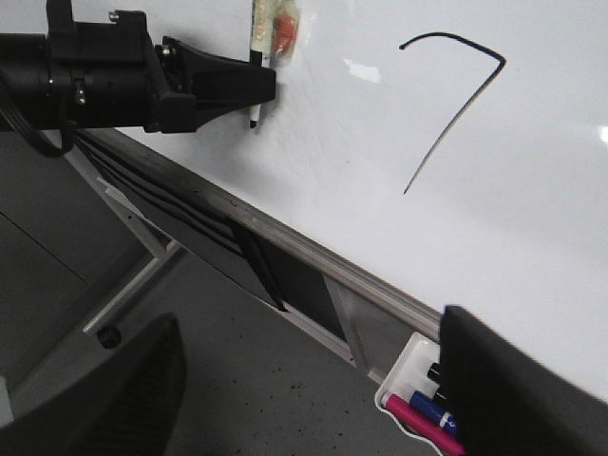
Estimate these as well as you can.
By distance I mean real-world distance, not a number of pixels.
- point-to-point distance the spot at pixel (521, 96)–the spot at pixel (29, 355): 57.0 inches
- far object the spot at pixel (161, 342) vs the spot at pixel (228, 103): the spot at pixel (228, 103)
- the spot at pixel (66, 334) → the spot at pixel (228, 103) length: 51.1 inches
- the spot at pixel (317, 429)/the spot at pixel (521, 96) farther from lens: the spot at pixel (317, 429)
